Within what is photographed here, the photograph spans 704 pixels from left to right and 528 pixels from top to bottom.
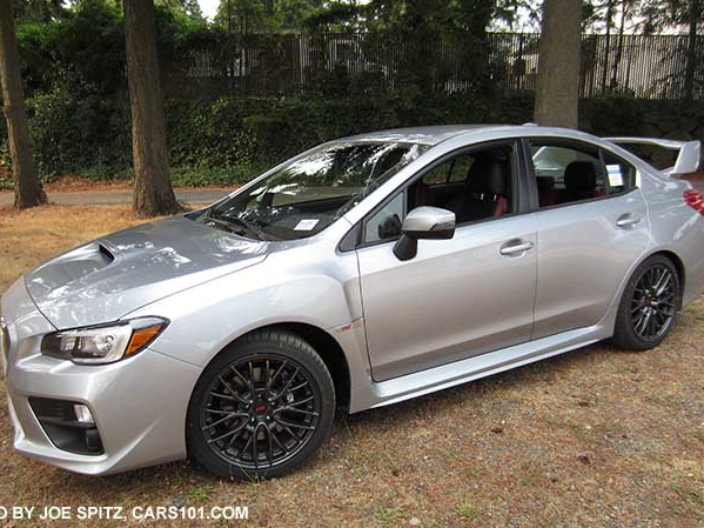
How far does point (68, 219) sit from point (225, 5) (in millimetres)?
12452

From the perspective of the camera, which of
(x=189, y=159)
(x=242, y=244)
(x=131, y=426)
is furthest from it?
(x=189, y=159)

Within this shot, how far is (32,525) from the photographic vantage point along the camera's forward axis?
262 centimetres

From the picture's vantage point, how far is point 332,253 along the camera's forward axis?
3067 mm

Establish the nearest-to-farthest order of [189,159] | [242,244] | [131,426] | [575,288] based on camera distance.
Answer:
[131,426], [242,244], [575,288], [189,159]

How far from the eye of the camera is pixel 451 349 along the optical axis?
3.44 m

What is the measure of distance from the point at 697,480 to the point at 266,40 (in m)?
16.6

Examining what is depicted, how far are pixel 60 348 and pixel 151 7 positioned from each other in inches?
324

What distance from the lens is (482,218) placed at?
12.1 ft

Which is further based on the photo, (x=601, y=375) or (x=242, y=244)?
(x=601, y=375)

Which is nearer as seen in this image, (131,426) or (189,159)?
(131,426)

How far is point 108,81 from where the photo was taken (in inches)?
683

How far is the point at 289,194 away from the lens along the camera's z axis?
4.03 m

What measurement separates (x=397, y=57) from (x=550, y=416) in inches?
596

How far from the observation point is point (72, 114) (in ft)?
55.9

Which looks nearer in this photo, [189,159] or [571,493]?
[571,493]

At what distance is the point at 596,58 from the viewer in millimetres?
18377

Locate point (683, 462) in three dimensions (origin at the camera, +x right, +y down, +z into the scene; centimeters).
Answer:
(160, 96, 305)

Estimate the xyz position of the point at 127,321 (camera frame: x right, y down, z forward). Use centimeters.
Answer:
(-93, 24, 259)

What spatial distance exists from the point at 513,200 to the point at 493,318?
0.74m

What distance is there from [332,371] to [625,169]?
2.58m

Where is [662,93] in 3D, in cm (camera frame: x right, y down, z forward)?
(910, -500, 1850)

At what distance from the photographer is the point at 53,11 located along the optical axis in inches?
745
